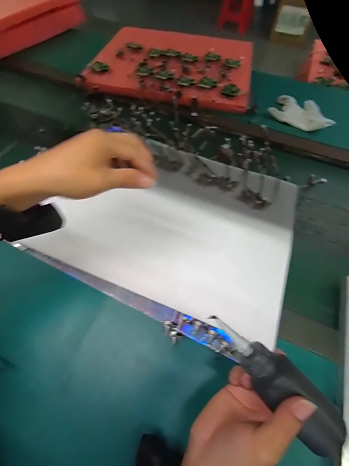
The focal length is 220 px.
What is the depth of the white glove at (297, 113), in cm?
62.6
